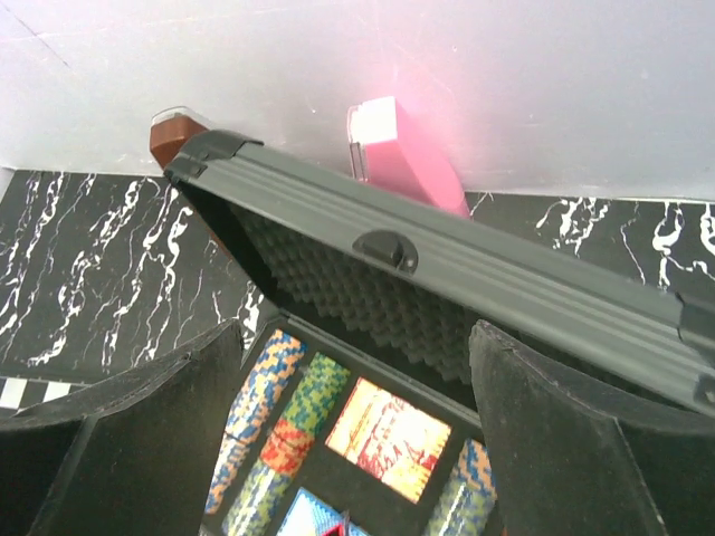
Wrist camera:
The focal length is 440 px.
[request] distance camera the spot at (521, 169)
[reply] ~43.5 cm
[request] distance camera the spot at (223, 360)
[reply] ~12.8 cm
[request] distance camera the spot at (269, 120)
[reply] ~45.1 cm
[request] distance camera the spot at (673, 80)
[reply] ~30.1 cm
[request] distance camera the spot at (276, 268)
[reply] ~39.3 cm
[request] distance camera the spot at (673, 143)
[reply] ~35.8 cm
